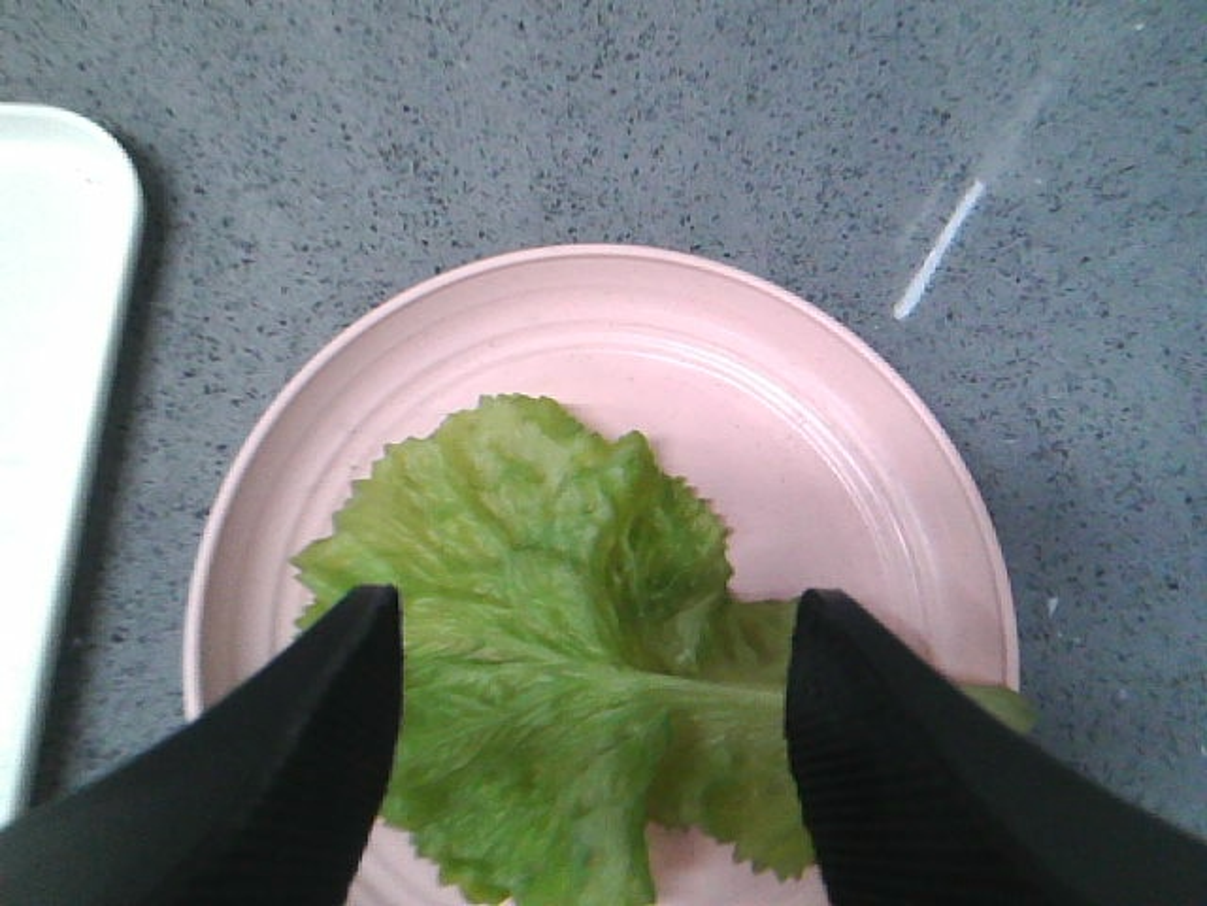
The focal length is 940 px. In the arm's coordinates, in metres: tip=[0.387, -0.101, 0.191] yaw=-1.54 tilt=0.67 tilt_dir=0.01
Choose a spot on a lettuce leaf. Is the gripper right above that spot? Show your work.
Lettuce leaf: at (596, 687)
Going straight down, the gripper lands at: (583, 685)
Gap right in the picture ≈ 0.004 m
Gap up in the picture ≈ 0.000 m
Picture right, in the arm's axes = (cos(yaw), sin(yaw)) = (cos(-1.54), sin(-1.54)) = (0.031, -1.000)
Picture up, in the arm's axes = (-sin(yaw), cos(yaw)) = (1.000, 0.031)
Move = gap right * picture right + gap up * picture up = 0.004 * (0.031, -1.000) + 0.000 * (1.000, 0.031) = (0.000, -0.004) m
Target = tip + move = (0.387, -0.101) + (0.000, -0.004) = (0.387, -0.105) m
Length of the move = sqrt(0.000^2 + (-0.004)^2) = 0.004 m
Lined up (within 0.02 m)? 0.004 < 0.02, so yes
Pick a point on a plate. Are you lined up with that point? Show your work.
Plate: at (840, 486)
Going straight down, the gripper lands at: (583, 685)
Gap right in the picture ≈ 0.070 m
Gap up in the picture ≈ 0.054 m
Picture right, in the arm's axes = (cos(yaw), sin(yaw)) = (cos(-1.54), sin(-1.54)) = (0.031, -1.000)
Picture up, in the arm's axes = (-sin(yaw), cos(yaw)) = (1.000, 0.031)
Move = gap right * picture right + gap up * picture up = 0.070 * (0.031, -1.000) + 0.054 * (1.000, 0.031) = (0.056, -0.068) m
Target = tip + move = (0.387, -0.101) + (0.056, -0.068) = (0.443, -0.169) m
Length of the move = sqrt(0.056^2 + (-0.068)^2) = 0.088 m
Lined up (within 0.02 m)? 0.088 >= 0.02, so no
